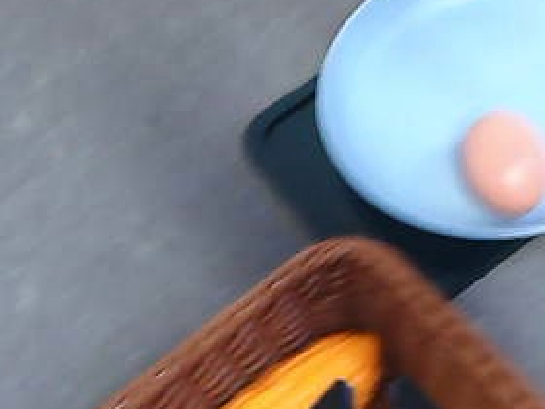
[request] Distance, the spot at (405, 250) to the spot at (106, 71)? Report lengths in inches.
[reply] 9.8 inches
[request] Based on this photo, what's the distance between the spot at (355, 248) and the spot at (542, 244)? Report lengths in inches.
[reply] 4.5 inches
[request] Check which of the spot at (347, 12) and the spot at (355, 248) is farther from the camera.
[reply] the spot at (347, 12)
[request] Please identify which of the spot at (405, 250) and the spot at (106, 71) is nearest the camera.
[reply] the spot at (405, 250)
